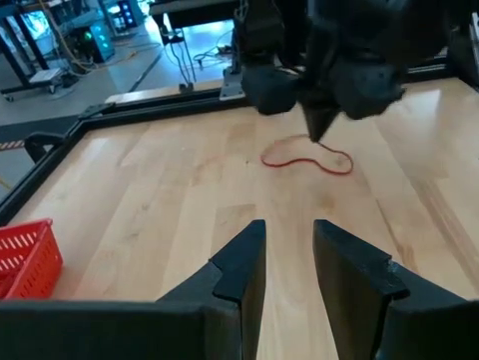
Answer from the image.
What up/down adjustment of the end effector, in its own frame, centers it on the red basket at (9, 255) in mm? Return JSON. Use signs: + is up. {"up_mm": -138}
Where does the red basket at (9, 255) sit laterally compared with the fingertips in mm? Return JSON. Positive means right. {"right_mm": -286}
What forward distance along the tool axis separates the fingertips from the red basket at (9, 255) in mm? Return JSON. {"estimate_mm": 204}
